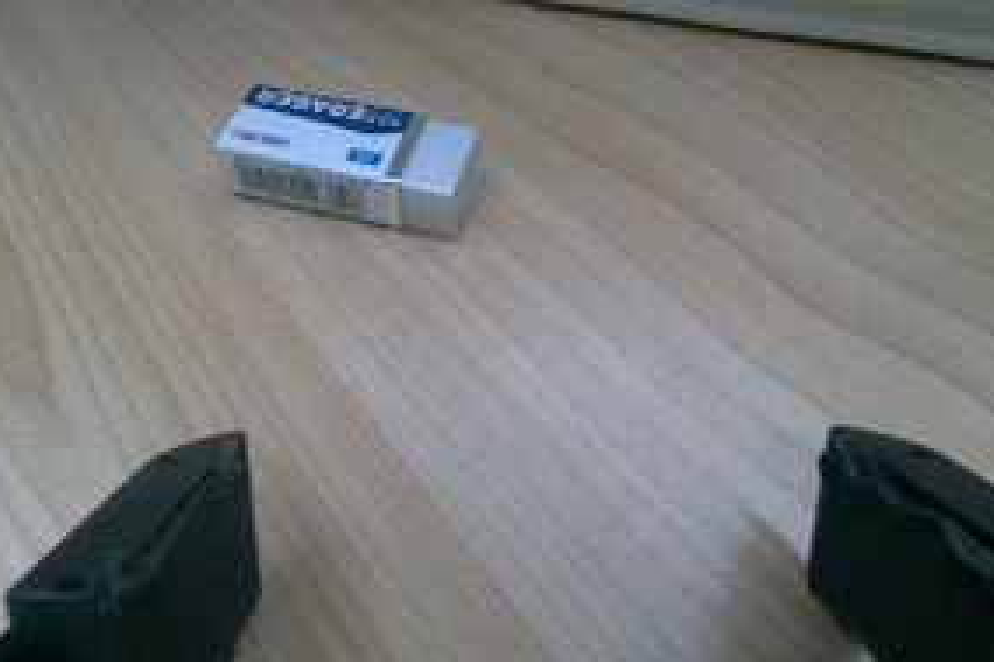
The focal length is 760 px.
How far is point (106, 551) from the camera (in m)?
0.063
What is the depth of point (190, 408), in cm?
11.7
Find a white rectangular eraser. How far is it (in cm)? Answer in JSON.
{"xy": [351, 159], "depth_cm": 12.6}
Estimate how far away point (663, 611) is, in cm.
10.2
